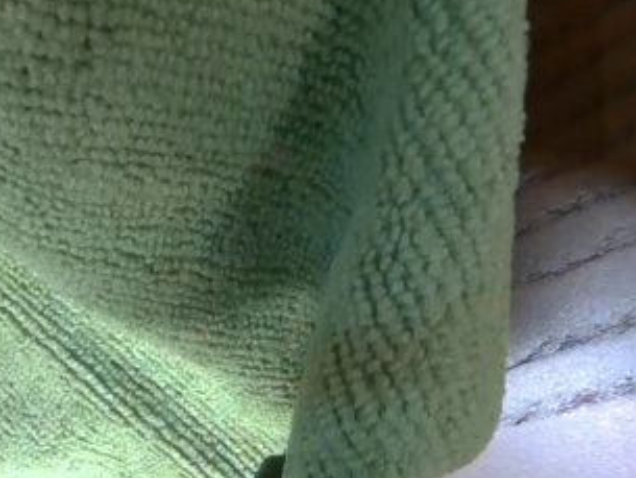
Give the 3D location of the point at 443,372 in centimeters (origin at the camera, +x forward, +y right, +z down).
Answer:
(7.8, 1.4, 1.5)

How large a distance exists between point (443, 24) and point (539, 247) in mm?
33

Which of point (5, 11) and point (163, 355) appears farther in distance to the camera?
point (163, 355)

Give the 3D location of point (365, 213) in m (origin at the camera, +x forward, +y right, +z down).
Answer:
(0.077, 0.005, -0.003)

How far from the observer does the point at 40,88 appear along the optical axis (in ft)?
0.26

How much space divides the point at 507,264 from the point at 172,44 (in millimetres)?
46

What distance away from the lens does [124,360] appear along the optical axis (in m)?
0.11

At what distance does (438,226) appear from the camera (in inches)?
2.91

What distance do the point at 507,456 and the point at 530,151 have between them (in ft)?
0.16

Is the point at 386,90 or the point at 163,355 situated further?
the point at 163,355

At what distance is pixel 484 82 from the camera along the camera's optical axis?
0.07 metres

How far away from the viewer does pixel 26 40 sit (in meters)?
0.08

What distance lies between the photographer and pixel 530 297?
0.297ft

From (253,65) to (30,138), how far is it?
1.15 inches

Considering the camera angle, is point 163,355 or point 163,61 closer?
point 163,61

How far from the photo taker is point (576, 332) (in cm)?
9.1

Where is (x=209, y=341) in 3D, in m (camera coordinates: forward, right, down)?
(0.097, -0.016, 0.015)

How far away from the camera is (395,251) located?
0.07 meters

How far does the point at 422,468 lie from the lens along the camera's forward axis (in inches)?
3.13

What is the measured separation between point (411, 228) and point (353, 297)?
1.0 cm
